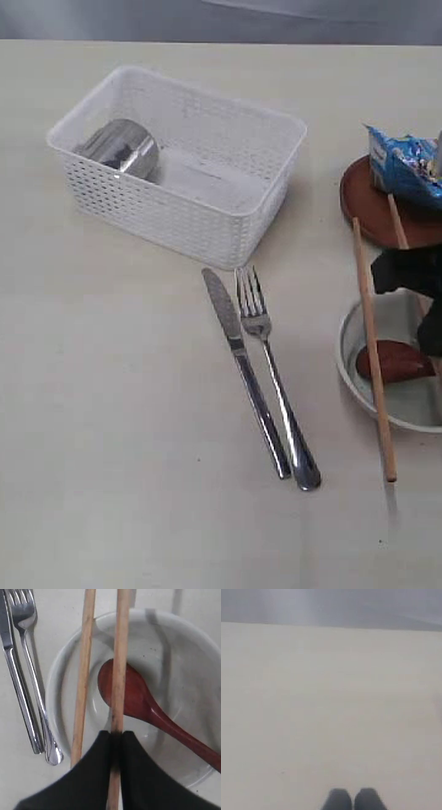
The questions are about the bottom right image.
line length the spot at pixel 333,758 to the spot at pixel 312,798 (inches) = 2
the spot at pixel 252,691 to the spot at pixel 356,719 dist (inches) = 5
camera range to the spot at pixel 312,798 (inches) = 13
depth reading for the spot at pixel 333,758 (inches) = 14
camera range to the spot at pixel 257,605 (inches) = 28
the spot at pixel 371,706 z-depth (inches) = 17
viewer distance to the spot at pixel 405,797 (inches) = 13
the spot at pixel 356,719 depth value (inches) = 16
